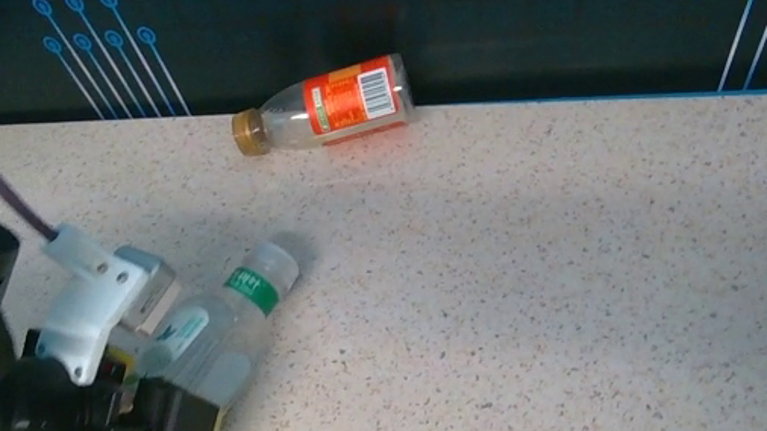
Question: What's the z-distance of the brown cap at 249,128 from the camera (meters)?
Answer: It's about 0.521 m away.

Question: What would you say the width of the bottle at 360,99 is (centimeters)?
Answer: The bottle at 360,99: about 5.5 cm.

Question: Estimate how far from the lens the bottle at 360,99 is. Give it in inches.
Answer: Depth: 19.3 in.

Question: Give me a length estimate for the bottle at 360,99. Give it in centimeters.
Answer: I'd put the bottle at 360,99 at 15.9 cm.

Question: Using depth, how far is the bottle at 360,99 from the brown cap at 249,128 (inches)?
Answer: About 4.1 in apart.

